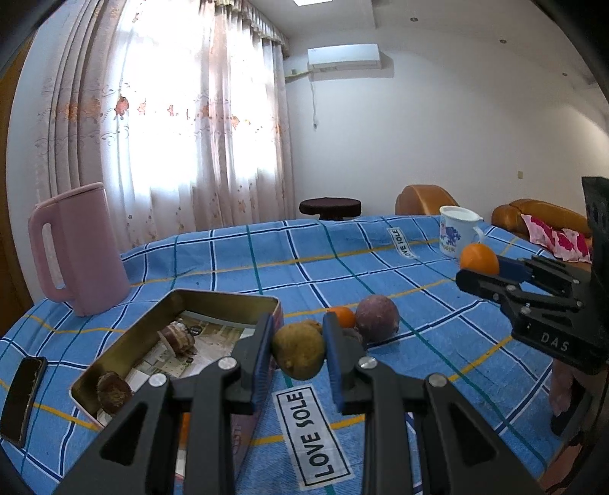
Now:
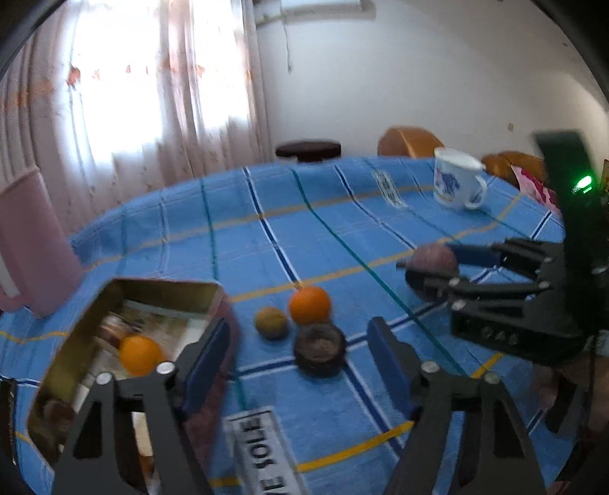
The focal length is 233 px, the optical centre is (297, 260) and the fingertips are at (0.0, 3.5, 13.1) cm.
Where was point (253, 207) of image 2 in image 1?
[290, 252]
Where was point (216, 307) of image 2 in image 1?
[276, 314]
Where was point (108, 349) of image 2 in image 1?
[166, 345]
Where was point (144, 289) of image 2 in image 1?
[205, 301]
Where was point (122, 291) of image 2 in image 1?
[182, 301]
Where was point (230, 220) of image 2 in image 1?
[270, 261]
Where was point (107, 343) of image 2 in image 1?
[166, 340]
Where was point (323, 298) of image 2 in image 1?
[350, 313]
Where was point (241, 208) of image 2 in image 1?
[280, 252]
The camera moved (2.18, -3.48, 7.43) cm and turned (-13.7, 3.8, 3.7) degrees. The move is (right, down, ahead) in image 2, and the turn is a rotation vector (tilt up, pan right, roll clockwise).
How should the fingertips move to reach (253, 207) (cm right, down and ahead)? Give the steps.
Same point in image 1: (290, 252)
Lens distortion: too large to triangulate
Depth by eye ≈ 34.8 cm
Right of the camera ≈ -6.9 cm
Down from the camera ≈ -8.1 cm
From the fingertips = (right, down, depth) - fingertips = (-6.9, -8.1, 34.8) - (0.0, 3.5, 13.1) = (-6.9, -11.6, 21.7) cm
Is that point where the fingertips would close? no
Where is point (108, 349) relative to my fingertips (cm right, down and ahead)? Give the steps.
Same point in image 1: (166, 345)
Lens distortion: too large to triangulate
Depth by eye ≈ 15.0 cm
Right of the camera ≈ -17.6 cm
Down from the camera ≈ 8.2 cm
From the fingertips = (right, down, depth) - fingertips = (-17.6, 8.2, 15.0) - (0.0, 3.5, 13.1) = (-17.6, 4.7, 1.9) cm
Is that point where the fingertips would close? no
